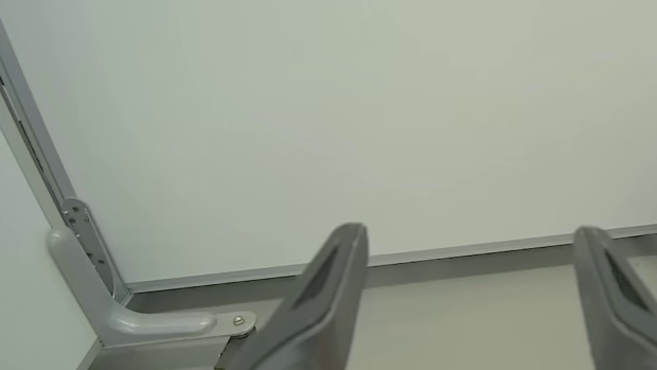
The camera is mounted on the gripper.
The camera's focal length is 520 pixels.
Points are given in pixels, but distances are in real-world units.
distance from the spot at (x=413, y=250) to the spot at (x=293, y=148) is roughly 25.3 cm
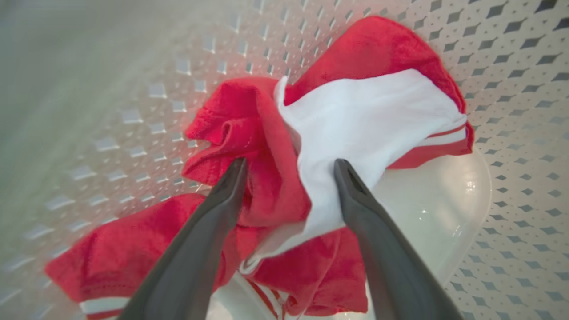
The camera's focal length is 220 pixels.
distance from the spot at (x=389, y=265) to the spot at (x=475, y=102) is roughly 15.7 cm
